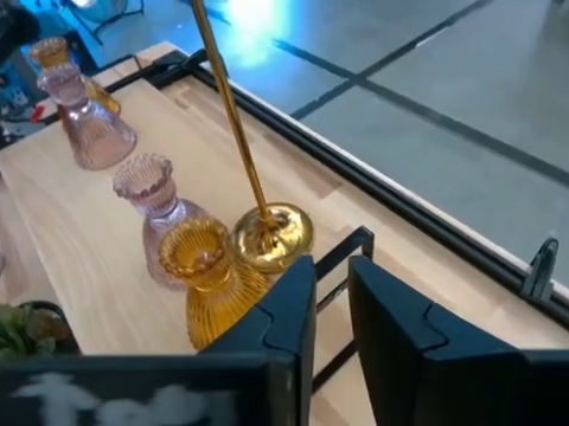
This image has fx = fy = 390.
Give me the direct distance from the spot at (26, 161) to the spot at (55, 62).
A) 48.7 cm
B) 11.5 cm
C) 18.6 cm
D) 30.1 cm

B

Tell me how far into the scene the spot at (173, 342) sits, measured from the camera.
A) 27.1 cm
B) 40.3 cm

A

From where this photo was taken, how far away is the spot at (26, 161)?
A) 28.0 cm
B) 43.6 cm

B

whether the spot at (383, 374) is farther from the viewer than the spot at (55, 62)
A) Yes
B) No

B

